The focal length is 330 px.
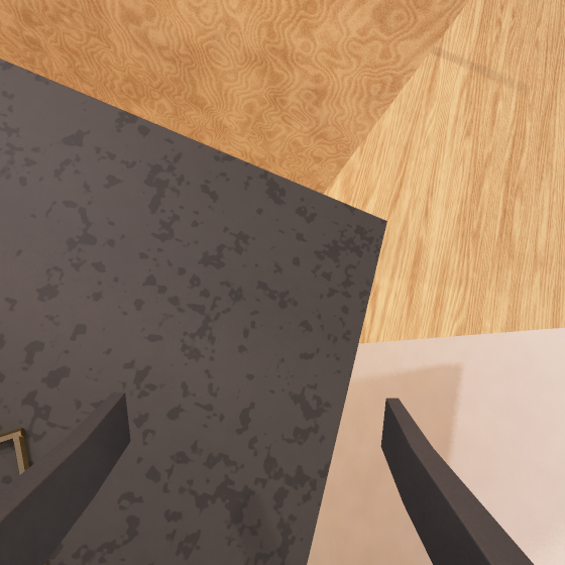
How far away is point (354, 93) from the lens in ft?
1.276

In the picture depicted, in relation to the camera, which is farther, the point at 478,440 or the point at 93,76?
the point at 93,76

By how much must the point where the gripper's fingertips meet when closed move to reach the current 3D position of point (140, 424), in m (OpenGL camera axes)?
(-0.068, -0.026, -0.056)

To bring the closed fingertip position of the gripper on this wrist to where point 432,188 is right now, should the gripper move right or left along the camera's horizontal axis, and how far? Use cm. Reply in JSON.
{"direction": "right", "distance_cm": 57.8}

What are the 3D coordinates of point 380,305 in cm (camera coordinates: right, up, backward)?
(32.6, -7.5, -109.5)

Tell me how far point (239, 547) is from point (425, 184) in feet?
4.306

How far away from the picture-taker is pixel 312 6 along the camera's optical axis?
0.315 meters

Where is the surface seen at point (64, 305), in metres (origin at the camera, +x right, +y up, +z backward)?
(-0.123, -0.013, -0.185)

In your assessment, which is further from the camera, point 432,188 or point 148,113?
point 432,188

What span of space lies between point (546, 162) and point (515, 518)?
1.603 m

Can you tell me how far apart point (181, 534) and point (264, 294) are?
0.139 meters

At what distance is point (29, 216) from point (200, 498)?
0.187 metres

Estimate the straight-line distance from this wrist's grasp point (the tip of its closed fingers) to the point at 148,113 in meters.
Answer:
0.564

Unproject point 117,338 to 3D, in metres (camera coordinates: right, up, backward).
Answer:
(-0.094, -0.032, -0.188)

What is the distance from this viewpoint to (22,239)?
7.37 inches

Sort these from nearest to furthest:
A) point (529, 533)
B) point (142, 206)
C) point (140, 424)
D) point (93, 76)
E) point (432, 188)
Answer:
1. point (140, 424)
2. point (142, 206)
3. point (529, 533)
4. point (93, 76)
5. point (432, 188)

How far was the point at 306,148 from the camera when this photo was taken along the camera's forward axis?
504 millimetres

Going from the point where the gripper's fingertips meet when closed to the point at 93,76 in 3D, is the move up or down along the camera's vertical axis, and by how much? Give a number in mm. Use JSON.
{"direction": "up", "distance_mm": 361}

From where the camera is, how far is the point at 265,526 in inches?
7.30

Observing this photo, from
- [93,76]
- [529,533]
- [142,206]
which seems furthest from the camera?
[93,76]

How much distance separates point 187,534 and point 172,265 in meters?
0.148

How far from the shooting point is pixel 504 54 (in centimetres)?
151.7

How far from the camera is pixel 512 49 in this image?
1536 millimetres

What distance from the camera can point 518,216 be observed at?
1.324 metres

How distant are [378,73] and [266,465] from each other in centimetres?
38.9

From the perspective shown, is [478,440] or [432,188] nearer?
[478,440]

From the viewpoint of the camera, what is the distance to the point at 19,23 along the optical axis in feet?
1.446
